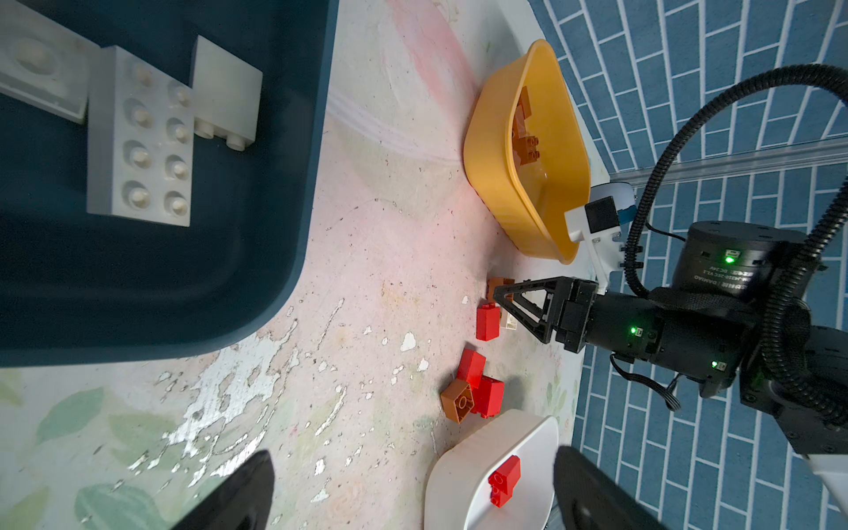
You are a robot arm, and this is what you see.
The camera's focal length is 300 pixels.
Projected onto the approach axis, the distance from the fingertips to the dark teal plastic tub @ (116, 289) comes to 6.9 centimetres.
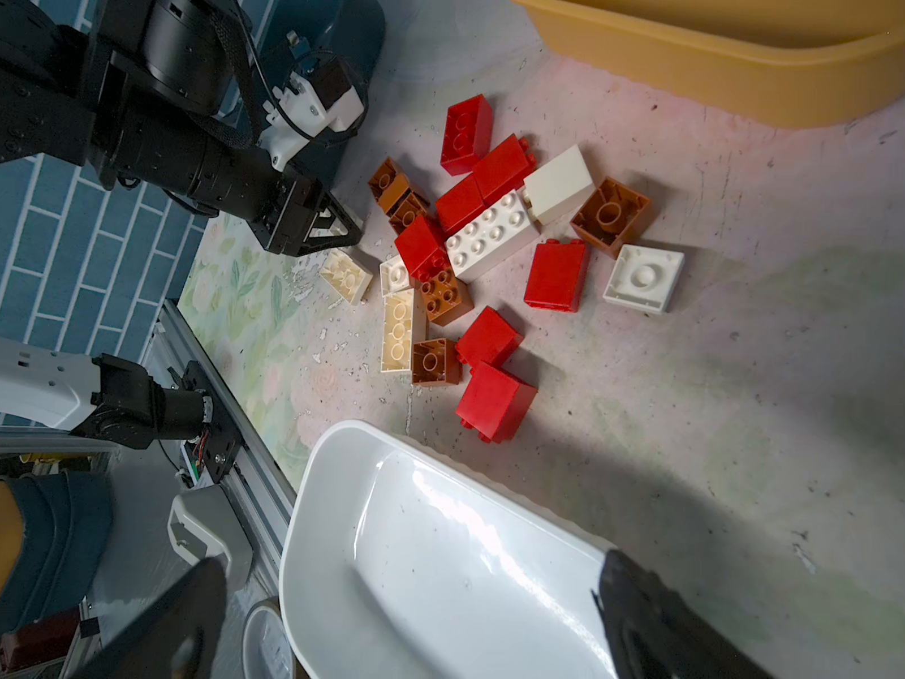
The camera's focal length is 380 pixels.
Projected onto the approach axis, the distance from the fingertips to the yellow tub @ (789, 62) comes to 12.5 centimetres.
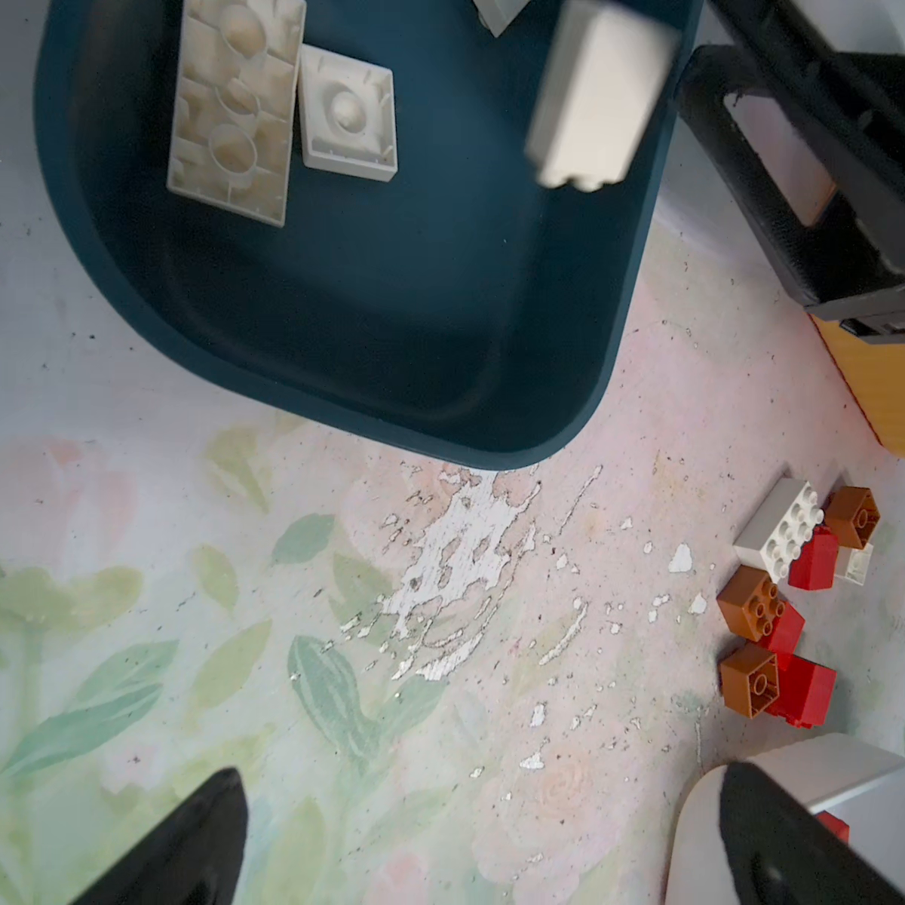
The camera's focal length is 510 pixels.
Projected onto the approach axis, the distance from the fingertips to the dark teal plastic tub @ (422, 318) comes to 15.2 centimetres.
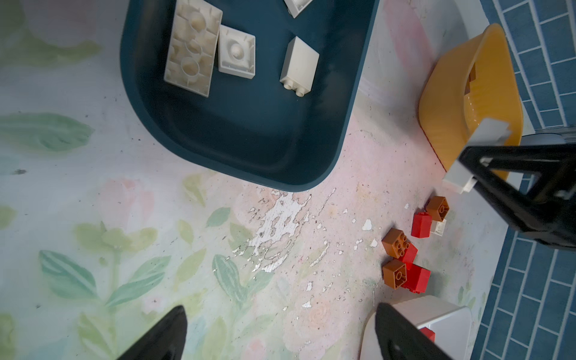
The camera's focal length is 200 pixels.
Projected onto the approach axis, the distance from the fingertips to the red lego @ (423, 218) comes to 23.3 centimetres.
